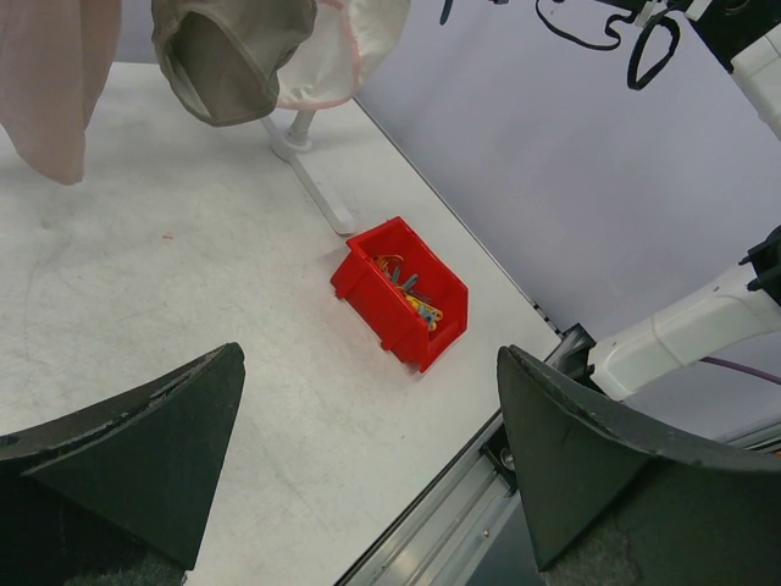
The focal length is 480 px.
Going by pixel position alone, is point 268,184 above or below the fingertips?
Point 268,184 appears above the fingertips in the photo.
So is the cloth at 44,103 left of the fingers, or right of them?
Going by the photo, left.
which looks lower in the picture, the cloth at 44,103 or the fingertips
The fingertips are lower in the picture.
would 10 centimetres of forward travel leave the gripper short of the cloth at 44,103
Yep.
